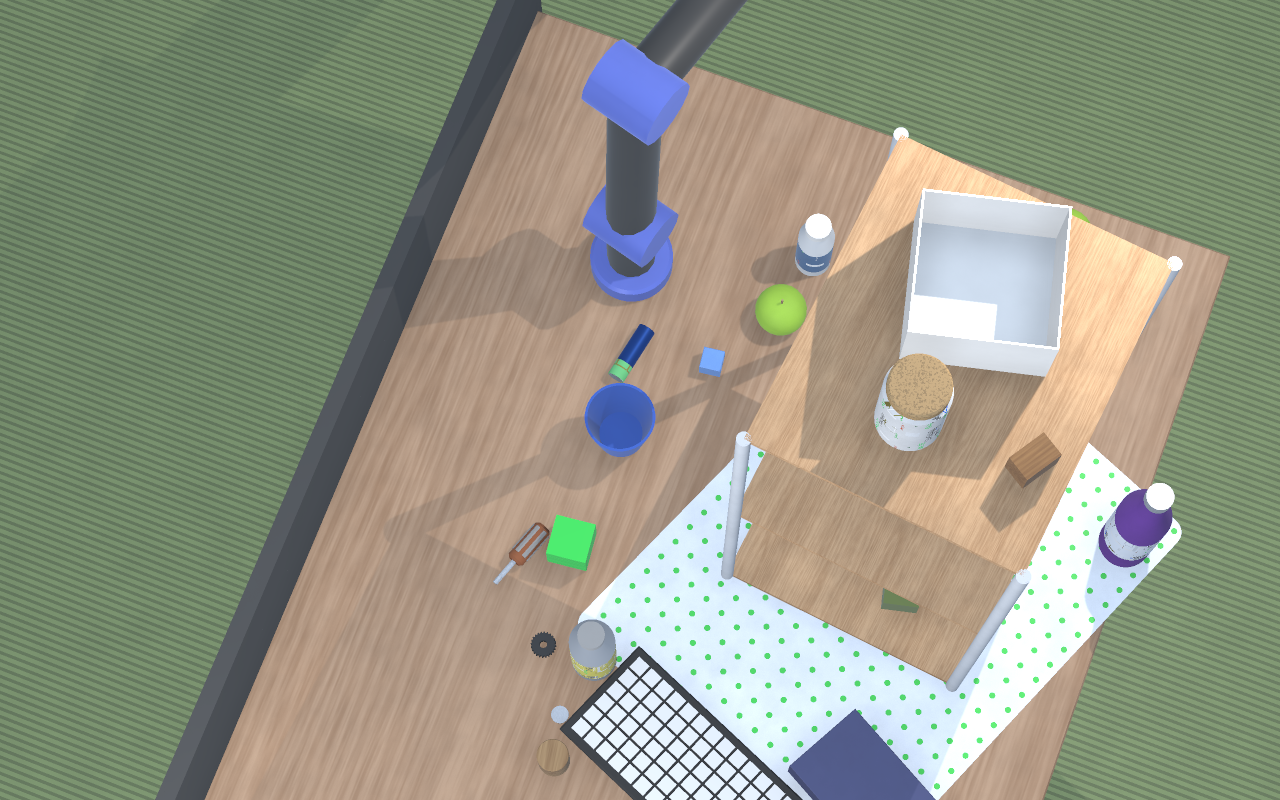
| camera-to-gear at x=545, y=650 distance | 3.09 metres |
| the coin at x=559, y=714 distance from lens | 3.08 metres |
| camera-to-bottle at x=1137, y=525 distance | 2.97 metres |
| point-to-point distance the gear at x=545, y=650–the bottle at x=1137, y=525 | 0.68 metres |
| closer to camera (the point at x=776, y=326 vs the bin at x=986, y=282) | the bin at x=986, y=282 |
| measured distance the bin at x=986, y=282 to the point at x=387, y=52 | 1.62 metres |
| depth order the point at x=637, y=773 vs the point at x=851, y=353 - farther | the point at x=637, y=773 |
